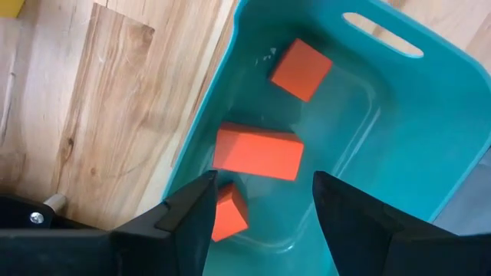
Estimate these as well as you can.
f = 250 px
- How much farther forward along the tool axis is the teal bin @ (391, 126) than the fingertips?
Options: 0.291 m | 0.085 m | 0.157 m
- 0.085 m
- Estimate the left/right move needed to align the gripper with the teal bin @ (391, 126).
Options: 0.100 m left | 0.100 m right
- 0.100 m right
